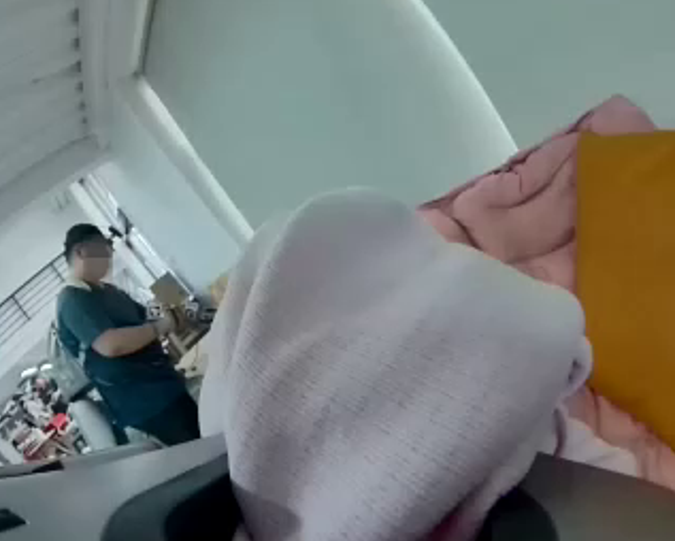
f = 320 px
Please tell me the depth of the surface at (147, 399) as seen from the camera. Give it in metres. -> 1.30m
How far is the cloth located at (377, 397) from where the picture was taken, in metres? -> 0.07m
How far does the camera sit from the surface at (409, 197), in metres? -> 1.36m
